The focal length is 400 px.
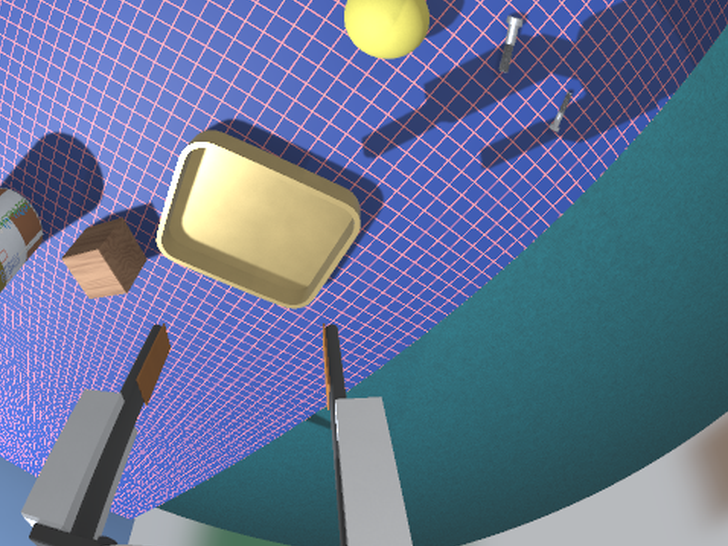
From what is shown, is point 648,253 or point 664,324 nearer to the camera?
point 648,253

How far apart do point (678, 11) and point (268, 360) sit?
0.44m

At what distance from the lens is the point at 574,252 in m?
1.32

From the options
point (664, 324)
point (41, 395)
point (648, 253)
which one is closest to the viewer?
point (41, 395)

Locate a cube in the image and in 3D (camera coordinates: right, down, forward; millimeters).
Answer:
(105, 260), at (-177, -6, 239)

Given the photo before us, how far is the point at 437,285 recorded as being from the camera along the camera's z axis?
1.034 feet

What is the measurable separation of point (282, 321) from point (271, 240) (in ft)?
0.28

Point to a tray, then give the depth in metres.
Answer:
[256, 220], 0.268 metres

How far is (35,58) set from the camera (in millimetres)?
178

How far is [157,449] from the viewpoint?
1.746 feet

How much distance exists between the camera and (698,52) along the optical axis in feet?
0.62

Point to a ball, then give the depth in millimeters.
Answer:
(386, 17), 154 millimeters

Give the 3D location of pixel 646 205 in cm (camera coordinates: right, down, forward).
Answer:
(102.2, -21.5, 119.7)

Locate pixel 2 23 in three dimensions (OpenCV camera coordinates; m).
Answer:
(-0.243, -0.167, 0.155)

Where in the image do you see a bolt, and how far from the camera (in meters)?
[510, 41], 0.191 meters

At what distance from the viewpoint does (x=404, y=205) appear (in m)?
0.27

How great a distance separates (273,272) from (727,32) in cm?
156.0

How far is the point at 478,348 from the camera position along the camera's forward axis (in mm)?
1627

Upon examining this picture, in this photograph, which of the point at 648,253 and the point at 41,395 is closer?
the point at 41,395

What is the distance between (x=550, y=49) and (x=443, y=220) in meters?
0.14

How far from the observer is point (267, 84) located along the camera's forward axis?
21.1cm
